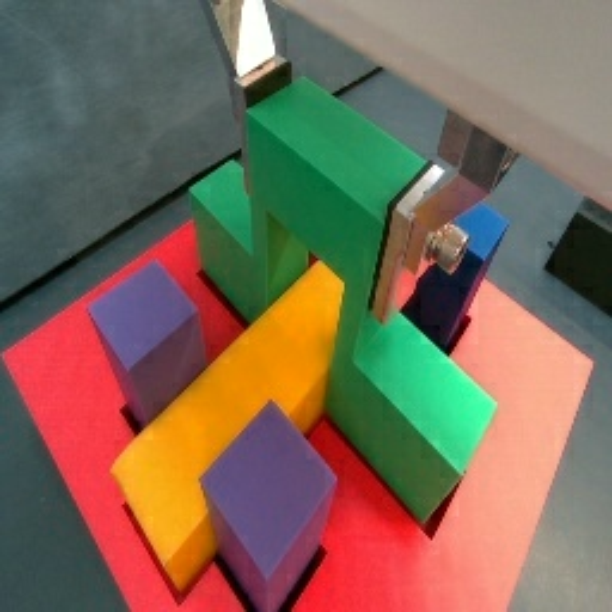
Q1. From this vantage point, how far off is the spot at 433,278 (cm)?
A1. 19 cm

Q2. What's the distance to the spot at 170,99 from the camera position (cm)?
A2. 33 cm

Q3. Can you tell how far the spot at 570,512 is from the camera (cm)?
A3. 22 cm

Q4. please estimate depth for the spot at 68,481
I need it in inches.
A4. 6 in

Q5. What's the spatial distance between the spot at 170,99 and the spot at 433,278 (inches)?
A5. 11 in

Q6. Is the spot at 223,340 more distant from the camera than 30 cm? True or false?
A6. False

